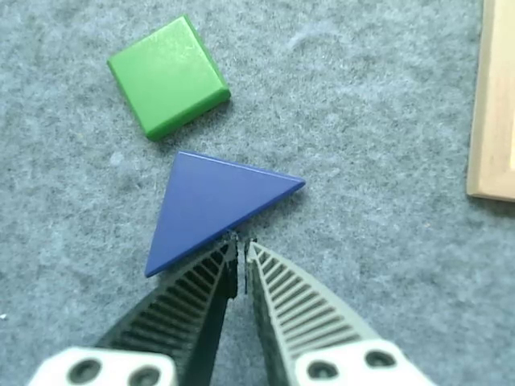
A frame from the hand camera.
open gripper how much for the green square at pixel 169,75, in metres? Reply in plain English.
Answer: A grasp on the green square at pixel 169,75 requires a jaw opening of about 0.035 metres.
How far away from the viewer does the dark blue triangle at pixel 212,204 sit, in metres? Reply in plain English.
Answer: From the lens, the dark blue triangle at pixel 212,204 is about 0.127 metres away.
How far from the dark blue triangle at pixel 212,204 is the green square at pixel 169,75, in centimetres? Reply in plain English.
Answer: The green square at pixel 169,75 and the dark blue triangle at pixel 212,204 sit about 5.1 centimetres from each other.
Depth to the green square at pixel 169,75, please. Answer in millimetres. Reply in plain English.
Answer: From the lens, the green square at pixel 169,75 is about 134 millimetres away.
